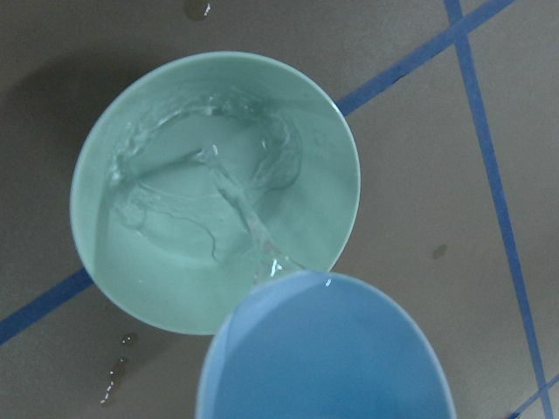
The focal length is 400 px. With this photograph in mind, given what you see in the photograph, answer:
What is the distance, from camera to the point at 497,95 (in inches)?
10.12

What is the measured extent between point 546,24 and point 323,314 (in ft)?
0.79

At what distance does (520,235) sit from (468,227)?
5.8cm

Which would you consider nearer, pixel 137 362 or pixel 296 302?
pixel 296 302

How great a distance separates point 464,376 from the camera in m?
0.34

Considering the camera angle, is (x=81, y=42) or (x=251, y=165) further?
(x=251, y=165)

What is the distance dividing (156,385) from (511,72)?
0.944ft

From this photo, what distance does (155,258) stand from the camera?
19.4 centimetres

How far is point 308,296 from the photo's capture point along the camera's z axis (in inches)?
6.09

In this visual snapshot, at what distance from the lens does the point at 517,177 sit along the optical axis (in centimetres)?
28.9

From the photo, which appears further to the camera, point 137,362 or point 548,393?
point 548,393

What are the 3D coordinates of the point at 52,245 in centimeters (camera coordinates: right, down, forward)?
(-10.4, 1.7, 18.5)

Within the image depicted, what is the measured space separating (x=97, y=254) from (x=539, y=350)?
40.2 cm

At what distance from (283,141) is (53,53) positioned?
0.343 ft

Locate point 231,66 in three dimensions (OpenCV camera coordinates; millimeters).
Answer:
(-18, -53, 151)

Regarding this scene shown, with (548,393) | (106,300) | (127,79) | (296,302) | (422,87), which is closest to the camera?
(296,302)

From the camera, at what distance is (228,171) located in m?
0.20

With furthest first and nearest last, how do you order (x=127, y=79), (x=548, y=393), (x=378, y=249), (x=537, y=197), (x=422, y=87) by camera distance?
(x=548, y=393), (x=537, y=197), (x=378, y=249), (x=422, y=87), (x=127, y=79)

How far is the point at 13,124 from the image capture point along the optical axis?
165 millimetres

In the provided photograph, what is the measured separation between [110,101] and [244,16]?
0.237ft

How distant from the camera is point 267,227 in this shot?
0.705ft

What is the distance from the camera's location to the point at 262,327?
146 mm

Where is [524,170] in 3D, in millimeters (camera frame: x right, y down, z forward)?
(176, -27, 289)
